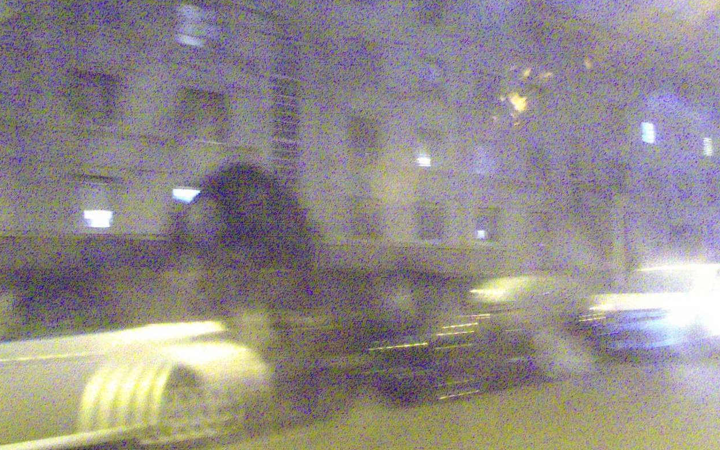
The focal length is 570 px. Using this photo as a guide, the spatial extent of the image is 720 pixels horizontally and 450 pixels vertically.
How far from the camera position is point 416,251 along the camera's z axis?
79.0 ft

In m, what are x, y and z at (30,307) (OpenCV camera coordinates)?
(-2.54, 0.60, 4.06)

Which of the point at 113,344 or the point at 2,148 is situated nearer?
the point at 113,344

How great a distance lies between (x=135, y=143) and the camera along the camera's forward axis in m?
17.1

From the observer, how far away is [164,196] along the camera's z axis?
17599 mm

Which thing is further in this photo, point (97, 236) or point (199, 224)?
point (97, 236)

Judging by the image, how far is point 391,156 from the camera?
23584 mm

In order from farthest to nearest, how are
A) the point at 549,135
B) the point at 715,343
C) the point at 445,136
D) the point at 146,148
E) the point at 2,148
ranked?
the point at 549,135
the point at 445,136
the point at 146,148
the point at 2,148
the point at 715,343

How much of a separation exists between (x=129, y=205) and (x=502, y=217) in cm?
1734

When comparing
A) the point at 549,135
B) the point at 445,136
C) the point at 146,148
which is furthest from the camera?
the point at 549,135

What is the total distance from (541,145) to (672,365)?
22.2 m

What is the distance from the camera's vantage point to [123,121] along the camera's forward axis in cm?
1692

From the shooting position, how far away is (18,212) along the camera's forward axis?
14.9 m

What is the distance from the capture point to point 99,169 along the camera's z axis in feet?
53.7

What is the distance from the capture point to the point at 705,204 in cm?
3996

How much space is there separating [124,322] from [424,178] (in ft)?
69.0

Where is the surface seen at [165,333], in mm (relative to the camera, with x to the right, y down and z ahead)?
(-1568, 835, 4373)

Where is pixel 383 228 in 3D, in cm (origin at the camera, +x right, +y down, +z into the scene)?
(88, 14, 2308)

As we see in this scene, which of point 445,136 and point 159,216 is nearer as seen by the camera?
point 159,216

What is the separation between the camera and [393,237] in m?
23.4

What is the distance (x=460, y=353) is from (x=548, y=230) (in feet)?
80.3

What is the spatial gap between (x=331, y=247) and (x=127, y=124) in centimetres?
844

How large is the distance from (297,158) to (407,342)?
15.6m
